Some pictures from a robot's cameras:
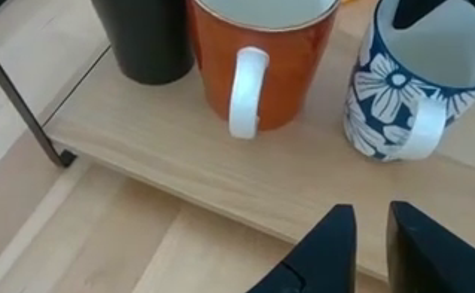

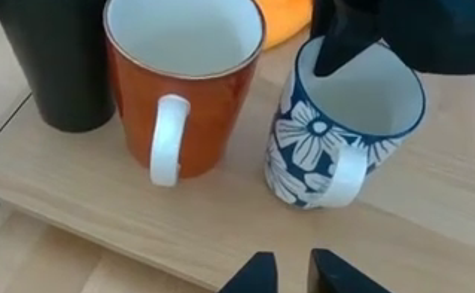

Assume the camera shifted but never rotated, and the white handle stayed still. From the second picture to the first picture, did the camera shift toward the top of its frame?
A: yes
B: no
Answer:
B: no
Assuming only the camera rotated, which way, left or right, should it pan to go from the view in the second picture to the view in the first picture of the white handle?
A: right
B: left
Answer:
B: left
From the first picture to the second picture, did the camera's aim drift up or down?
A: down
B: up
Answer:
B: up
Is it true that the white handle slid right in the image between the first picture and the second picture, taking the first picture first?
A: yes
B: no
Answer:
B: no
